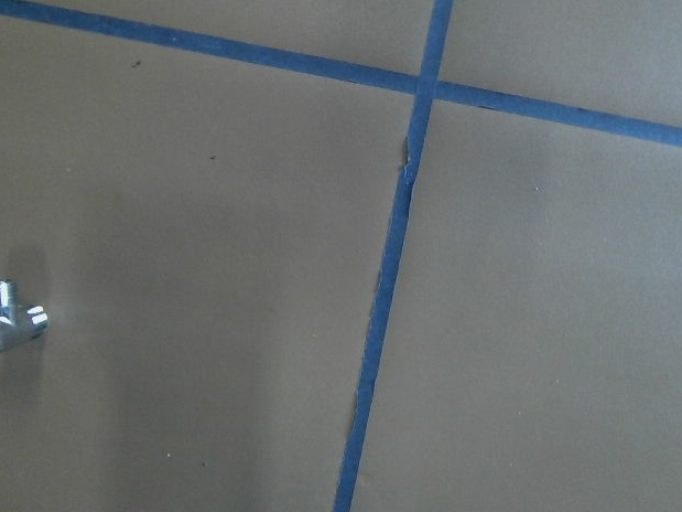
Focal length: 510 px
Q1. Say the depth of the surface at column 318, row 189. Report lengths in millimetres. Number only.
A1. 288

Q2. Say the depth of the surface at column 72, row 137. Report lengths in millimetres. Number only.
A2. 284

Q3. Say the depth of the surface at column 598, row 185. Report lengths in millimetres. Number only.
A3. 290

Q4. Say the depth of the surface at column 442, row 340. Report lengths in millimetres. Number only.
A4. 297

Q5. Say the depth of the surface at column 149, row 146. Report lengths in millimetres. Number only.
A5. 285

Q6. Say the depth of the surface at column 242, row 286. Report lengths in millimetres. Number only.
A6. 293

